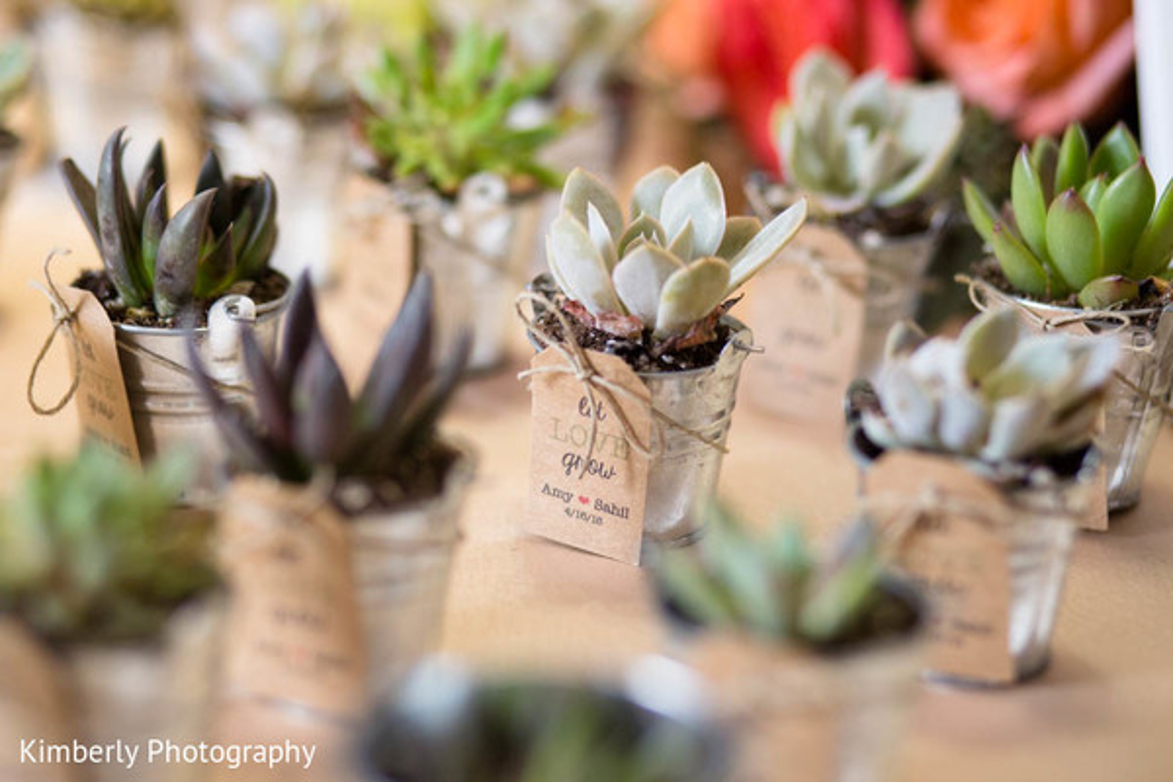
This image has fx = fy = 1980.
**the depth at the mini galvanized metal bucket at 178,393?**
~20.0 in.

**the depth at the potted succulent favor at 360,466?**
~17.3 in.

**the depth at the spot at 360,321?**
~26.0 in.

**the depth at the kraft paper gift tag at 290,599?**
~17.0 in.

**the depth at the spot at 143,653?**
~15.3 in.

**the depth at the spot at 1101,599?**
~20.2 in.

